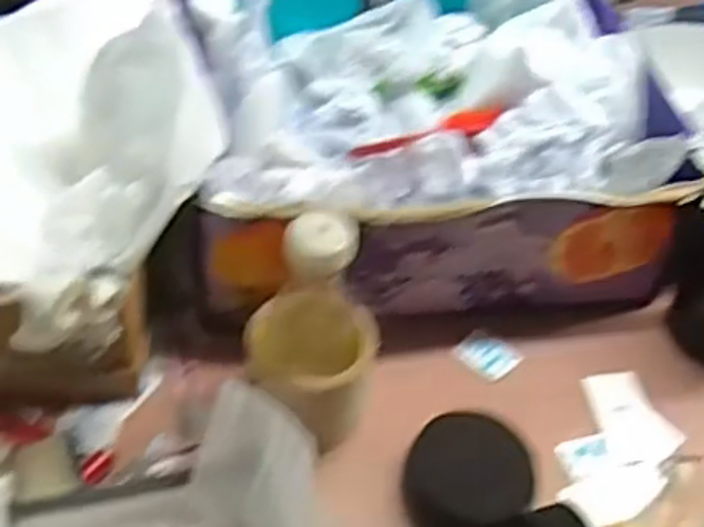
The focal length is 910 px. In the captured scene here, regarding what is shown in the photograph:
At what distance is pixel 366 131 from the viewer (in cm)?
75.5

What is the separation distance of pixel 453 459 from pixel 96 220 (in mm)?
298

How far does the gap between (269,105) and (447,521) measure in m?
0.343

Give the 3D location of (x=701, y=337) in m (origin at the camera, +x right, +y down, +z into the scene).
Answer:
(0.277, 0.058, 0.721)

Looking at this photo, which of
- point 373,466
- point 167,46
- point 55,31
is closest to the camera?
point 167,46

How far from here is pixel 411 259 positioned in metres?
0.694

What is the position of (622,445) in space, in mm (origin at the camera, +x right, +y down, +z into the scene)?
(203, 137, 687)

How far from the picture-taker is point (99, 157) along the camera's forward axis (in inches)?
25.78

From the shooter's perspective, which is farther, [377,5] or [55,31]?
[377,5]

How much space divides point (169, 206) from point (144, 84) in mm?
85

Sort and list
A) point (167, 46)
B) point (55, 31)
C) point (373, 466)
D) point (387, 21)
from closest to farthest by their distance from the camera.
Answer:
1. point (167, 46)
2. point (373, 466)
3. point (55, 31)
4. point (387, 21)

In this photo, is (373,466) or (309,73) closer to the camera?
(373,466)

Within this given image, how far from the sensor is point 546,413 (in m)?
0.696

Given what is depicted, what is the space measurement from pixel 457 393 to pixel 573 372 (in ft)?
0.330

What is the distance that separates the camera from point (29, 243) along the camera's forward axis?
0.633 meters

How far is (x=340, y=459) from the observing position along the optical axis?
2.227 ft

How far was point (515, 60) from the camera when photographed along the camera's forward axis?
29.80 inches

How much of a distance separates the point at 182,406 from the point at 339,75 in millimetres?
304

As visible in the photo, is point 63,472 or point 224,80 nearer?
point 63,472

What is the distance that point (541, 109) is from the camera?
738mm

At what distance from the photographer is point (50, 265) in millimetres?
634

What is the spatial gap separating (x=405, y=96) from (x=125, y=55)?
26.1cm

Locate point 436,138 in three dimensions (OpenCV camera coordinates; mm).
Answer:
(65, -97, 707)
